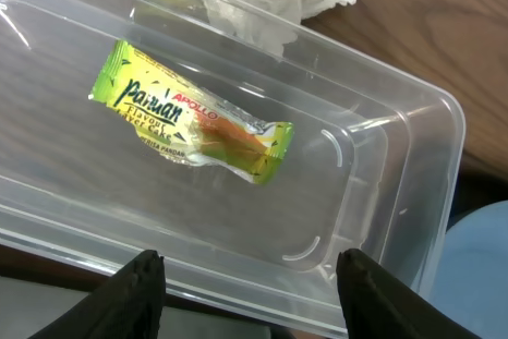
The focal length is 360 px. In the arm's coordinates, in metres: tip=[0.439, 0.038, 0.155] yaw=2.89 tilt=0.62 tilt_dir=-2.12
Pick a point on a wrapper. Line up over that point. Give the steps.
Wrapper: at (191, 125)
Going straight down, the gripper lands at: (198, 221)
Gap right in the picture ≈ -0.009 m
Gap up in the picture ≈ 0.064 m
Picture right, in the arm's axes = (cos(yaw), sin(yaw)) = (cos(2.89), sin(2.89)) = (-0.969, 0.249)
Picture up, in the arm's axes = (-sin(yaw), cos(yaw)) = (-0.249, -0.969)
Move = gap right × picture right + gap up × picture up = -0.009 × (-0.969, 0.249) + 0.064 × (-0.249, -0.969) = (-0.007, -0.064) m
Target = tip + move = (0.439, 0.038) + (-0.007, -0.064) = (0.432, -0.026) m
Length of the move = √((-0.007)² + (-0.064)²) = 0.064 m
Lined up before moving (within 0.02 m)? 0.064 ≥ 0.02, so no
